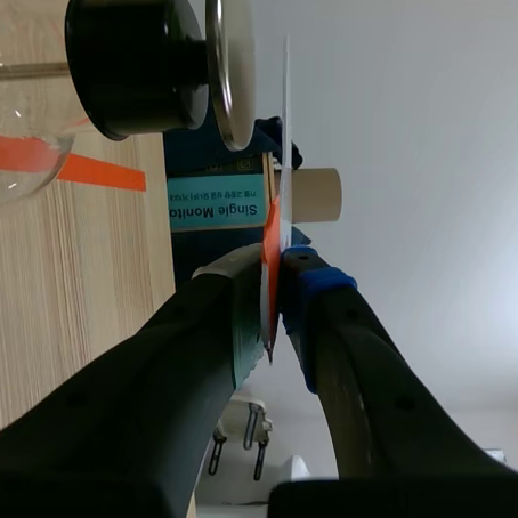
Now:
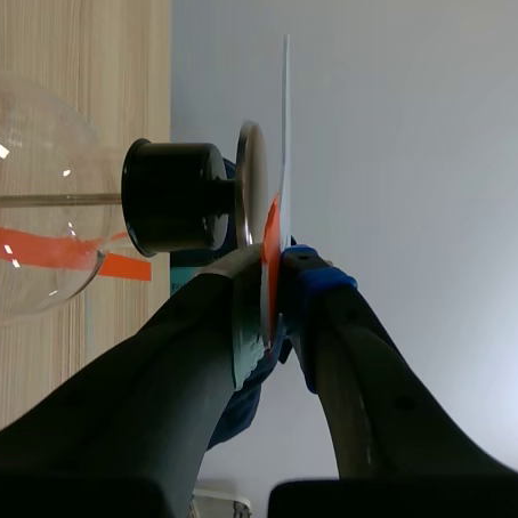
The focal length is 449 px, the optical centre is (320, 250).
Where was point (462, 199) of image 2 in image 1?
[473, 98]
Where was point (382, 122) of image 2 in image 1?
[387, 13]
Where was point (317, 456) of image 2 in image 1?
hidden
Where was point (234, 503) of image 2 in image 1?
[249, 404]
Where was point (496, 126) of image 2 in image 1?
[514, 12]
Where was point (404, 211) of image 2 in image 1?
[411, 114]
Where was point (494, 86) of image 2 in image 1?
out of view
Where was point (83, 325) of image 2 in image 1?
[74, 234]
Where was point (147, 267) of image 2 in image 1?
[140, 175]
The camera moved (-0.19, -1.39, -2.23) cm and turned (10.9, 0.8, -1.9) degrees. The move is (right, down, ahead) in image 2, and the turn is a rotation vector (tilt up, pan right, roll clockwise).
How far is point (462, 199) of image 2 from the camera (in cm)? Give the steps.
In image 1: (473, 98)
Lens distortion: small
Without the rotation = (473, 98) rotated by (-10.9, -0.8, 1.9) degrees = (463, 194)
Shift in y = 194 - 199 = -5 px, too small to triangulate
Depth by eye ≈ 114.9 cm
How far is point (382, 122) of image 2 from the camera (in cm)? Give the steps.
In image 1: (387, 13)
Lens distortion: small
Without the rotation = (387, 13) rotated by (-10.9, -0.8, 1.9) degrees = (382, 116)
Shift in y = 116 - 122 = -6 px, too small to triangulate
Depth by eye ≈ 103.9 cm
